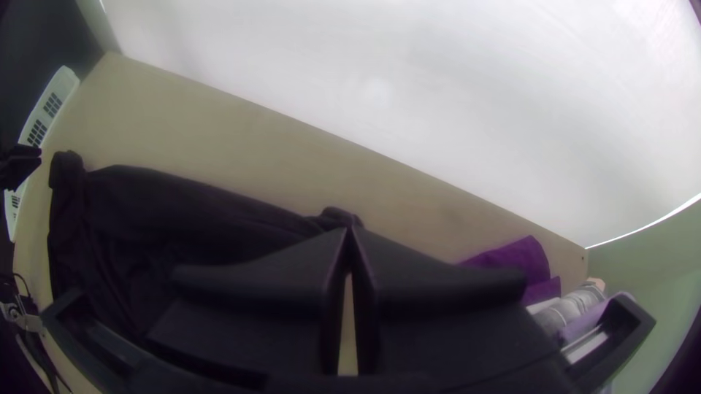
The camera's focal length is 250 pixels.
pixel [185, 115] depth from viewpoint - 0.315m
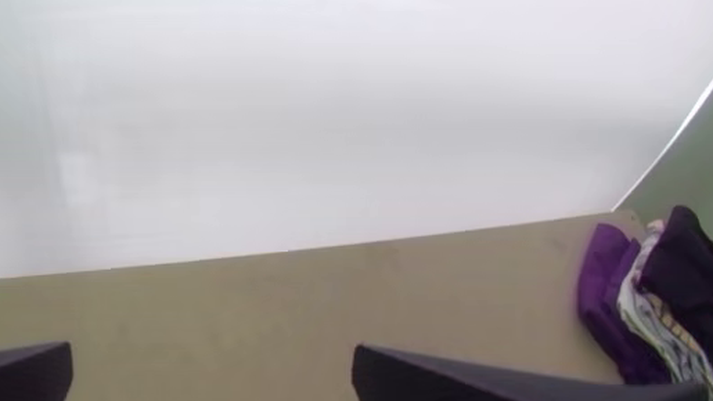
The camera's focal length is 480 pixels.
pixel [69, 338] depth from viewpoint - 0.358m
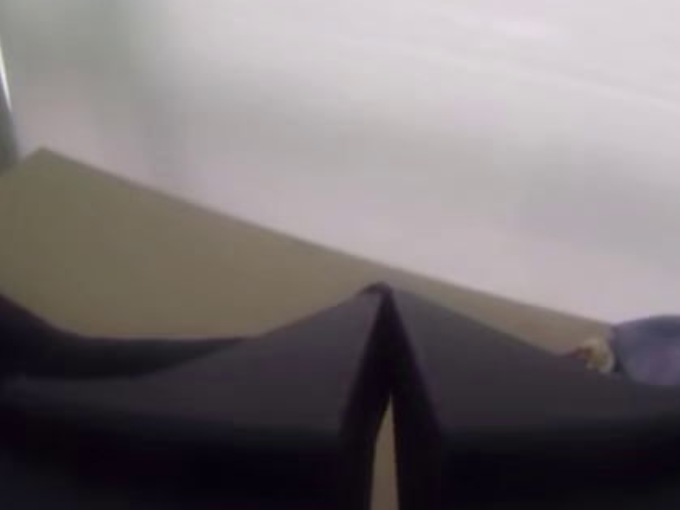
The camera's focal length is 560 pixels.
pixel [184, 288] depth from viewpoint - 0.686m
